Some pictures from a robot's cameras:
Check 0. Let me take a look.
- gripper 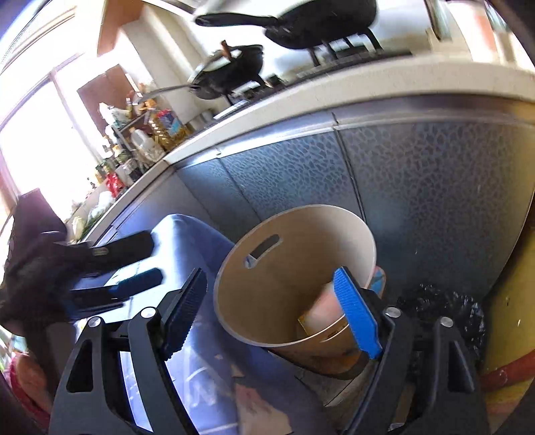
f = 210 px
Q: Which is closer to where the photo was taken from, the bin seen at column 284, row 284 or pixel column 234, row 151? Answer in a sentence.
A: The bin seen at column 284, row 284 is nearer the lens.
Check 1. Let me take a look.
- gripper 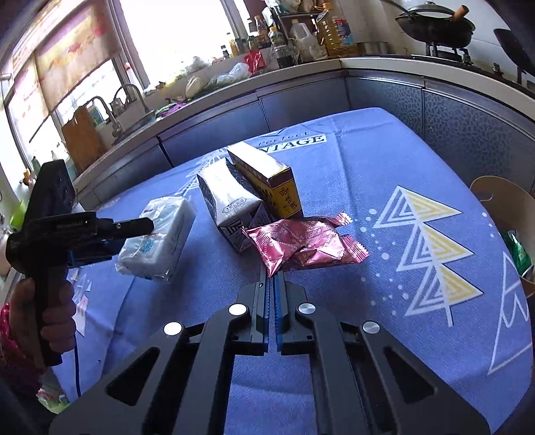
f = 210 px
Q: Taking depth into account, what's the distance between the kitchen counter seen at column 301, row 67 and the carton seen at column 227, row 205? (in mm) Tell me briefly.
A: About 714 millimetres apart.
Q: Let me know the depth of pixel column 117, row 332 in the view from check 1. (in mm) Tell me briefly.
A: Around 171 millimetres.
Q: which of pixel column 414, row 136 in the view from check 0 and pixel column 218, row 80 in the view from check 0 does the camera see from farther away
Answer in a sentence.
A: Pixel column 218, row 80 in the view from check 0 is further away.
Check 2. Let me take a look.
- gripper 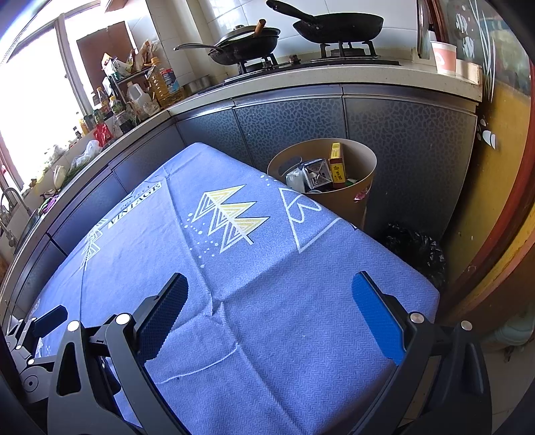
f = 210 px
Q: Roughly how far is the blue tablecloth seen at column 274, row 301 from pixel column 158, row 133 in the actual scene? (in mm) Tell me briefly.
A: Just about 926 millimetres.
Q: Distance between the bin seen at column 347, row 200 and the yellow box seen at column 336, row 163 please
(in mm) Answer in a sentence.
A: I'd say 76 millimetres.
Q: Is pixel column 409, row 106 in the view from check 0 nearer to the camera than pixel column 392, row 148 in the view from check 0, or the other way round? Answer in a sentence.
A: Pretty sure it's pixel column 409, row 106 in the view from check 0.
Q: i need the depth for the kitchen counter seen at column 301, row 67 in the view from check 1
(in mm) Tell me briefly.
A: Close to 609 millimetres.
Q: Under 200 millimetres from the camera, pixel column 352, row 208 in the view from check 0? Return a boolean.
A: False
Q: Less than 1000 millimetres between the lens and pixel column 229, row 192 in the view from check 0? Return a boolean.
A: True
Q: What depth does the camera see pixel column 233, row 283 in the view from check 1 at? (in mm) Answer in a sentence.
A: The camera is 180 millimetres from pixel column 233, row 283 in the view from check 1.
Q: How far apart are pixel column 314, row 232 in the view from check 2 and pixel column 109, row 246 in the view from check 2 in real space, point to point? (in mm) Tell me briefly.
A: Just about 393 millimetres.
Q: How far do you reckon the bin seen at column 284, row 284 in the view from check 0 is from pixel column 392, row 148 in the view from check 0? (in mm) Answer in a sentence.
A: My estimate is 290 millimetres.
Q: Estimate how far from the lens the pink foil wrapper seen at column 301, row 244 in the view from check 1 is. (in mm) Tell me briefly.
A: Roughly 125 millimetres.
